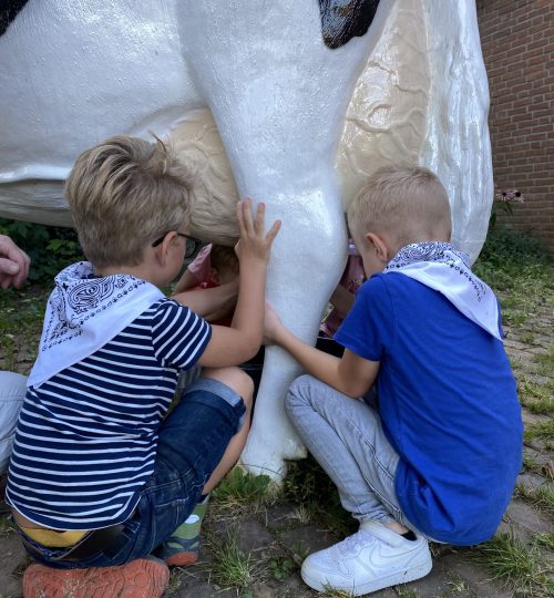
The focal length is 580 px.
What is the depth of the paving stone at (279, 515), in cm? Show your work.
Edge pixels: (264, 516), (298, 516)
True span ~ 7.5 cm
Span in pixels = 298 - 264 = 34 px
Depth = focal length * true span / span in pixels = 580 * 7.5 / 34 = 127.9 cm
